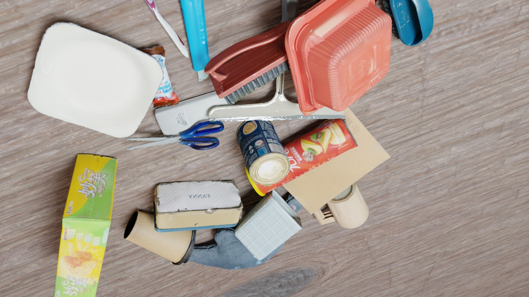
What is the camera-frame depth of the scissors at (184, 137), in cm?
65.9
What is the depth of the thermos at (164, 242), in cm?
79.0
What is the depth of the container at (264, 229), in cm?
77.8
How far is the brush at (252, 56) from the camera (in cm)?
55.9
